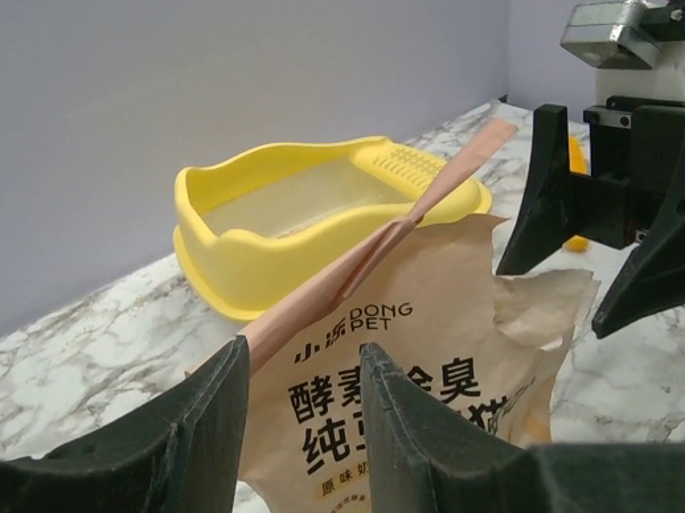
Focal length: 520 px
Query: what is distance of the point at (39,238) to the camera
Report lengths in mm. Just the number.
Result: 681
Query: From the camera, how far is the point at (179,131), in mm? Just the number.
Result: 731
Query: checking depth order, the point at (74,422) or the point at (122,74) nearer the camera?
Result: point at (74,422)
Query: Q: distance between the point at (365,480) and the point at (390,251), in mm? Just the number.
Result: 134
